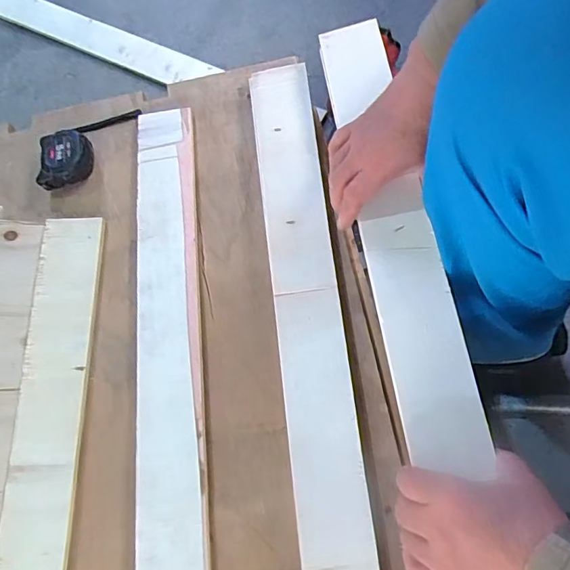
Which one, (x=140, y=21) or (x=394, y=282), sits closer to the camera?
(x=394, y=282)

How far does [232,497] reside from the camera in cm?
47.8

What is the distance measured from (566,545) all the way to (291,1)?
0.945 metres

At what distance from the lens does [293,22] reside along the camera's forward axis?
35.53 inches

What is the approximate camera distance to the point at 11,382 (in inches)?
20.80

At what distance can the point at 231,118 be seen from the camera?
62.9 centimetres

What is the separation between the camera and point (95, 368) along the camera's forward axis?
541 mm

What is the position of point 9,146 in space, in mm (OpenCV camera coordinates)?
(-360, -181, 621)

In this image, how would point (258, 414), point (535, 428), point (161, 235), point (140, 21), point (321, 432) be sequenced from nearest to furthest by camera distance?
point (321, 432), point (258, 414), point (161, 235), point (535, 428), point (140, 21)

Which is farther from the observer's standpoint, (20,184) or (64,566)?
(20,184)

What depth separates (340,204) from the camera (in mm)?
489

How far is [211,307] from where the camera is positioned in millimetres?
548

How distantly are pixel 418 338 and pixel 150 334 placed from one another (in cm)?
28.7

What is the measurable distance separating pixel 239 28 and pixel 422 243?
0.665 meters

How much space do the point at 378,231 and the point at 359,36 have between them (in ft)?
0.908

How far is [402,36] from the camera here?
85.6 cm

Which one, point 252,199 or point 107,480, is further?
point 252,199

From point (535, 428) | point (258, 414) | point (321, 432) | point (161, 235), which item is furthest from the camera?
point (535, 428)

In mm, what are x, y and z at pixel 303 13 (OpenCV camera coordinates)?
(36, -517, 907)

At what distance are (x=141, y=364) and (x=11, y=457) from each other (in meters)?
0.167

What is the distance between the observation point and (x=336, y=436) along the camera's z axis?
1.508 feet

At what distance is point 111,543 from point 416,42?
563mm

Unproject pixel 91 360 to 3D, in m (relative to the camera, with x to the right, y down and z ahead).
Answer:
(-0.221, 0.086, 0.542)
